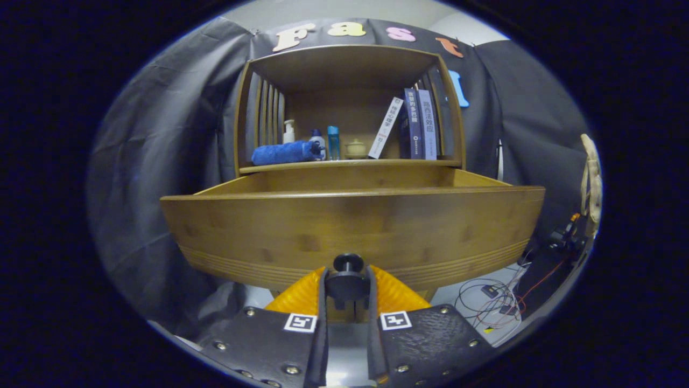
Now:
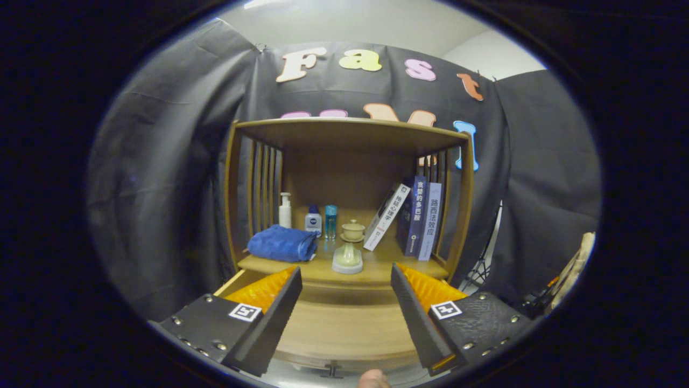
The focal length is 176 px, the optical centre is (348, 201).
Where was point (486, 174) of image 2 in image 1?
[478, 110]
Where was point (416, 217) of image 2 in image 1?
[414, 119]
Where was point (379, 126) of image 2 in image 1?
[367, 48]
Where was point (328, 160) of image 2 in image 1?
[327, 97]
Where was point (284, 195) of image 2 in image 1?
[288, 122]
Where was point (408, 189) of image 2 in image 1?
[401, 101]
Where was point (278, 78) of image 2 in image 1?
[274, 49]
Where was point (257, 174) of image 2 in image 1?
[263, 102]
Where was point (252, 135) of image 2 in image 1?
[261, 71]
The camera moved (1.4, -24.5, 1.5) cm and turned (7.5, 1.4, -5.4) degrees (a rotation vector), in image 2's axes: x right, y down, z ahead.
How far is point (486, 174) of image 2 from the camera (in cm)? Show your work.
Match in image 1: (478, 110)
Lens distortion: too large to triangulate
Estimated depth ~ 71.6 cm
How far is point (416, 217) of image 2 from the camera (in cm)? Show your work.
Match in image 1: (414, 119)
Lens distortion: too large to triangulate
Estimated depth ~ 46.4 cm
